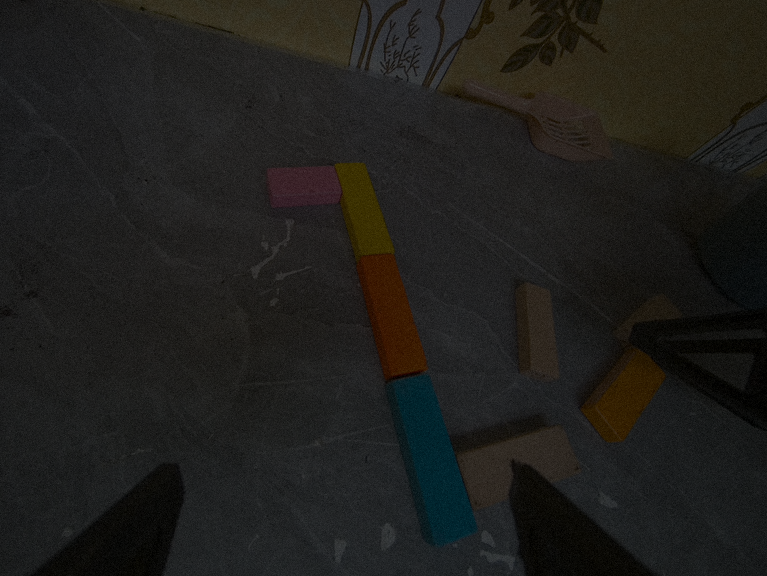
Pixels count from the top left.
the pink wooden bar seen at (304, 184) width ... 3.2cm
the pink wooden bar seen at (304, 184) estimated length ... 6.0cm
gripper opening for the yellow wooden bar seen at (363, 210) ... 3.3cm
